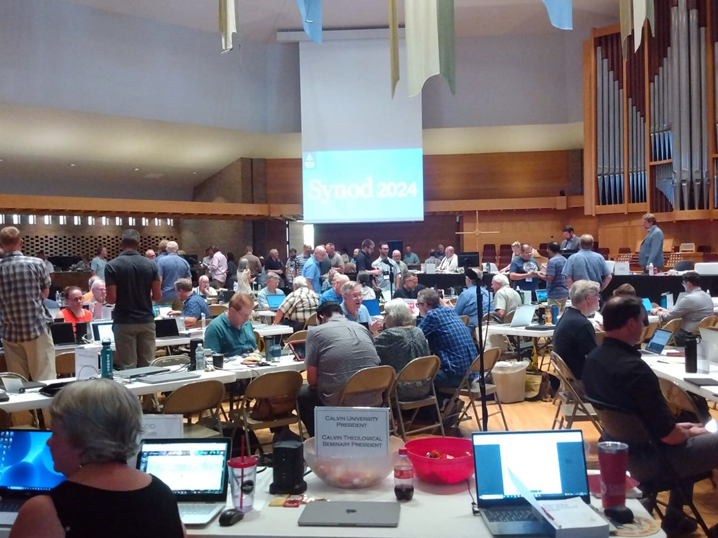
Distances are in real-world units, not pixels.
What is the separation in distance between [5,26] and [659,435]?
43.9ft

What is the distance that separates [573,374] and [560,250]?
5754 millimetres

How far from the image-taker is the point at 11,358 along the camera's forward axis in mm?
5159

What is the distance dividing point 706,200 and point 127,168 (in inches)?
544

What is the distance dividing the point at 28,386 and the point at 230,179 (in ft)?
48.8

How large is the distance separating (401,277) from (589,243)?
2.84 meters

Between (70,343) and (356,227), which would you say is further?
(356,227)

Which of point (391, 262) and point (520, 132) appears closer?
point (391, 262)

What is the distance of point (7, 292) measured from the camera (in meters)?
5.04

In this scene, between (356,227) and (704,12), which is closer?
(704,12)

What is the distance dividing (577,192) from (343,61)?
21.9 feet

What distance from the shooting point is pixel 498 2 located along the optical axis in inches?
573

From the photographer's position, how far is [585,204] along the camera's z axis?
15362 mm

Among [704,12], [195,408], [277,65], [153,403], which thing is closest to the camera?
[195,408]

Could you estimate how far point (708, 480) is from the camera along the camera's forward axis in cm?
455

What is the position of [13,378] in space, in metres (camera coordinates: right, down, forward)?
(-2.28, 0.72, 4.61)

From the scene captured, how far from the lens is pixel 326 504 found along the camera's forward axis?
2.37 metres

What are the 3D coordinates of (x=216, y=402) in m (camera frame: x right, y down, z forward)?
(-0.92, 0.86, 4.54)

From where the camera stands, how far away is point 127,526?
1.68m

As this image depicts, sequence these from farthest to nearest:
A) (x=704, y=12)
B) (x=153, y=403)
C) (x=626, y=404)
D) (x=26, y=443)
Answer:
(x=704, y=12) > (x=153, y=403) > (x=626, y=404) > (x=26, y=443)

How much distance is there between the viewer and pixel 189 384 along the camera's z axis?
4.28 metres

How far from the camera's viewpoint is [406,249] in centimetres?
1806

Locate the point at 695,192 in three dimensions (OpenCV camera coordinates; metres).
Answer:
(6.33, -1.44, 13.32)
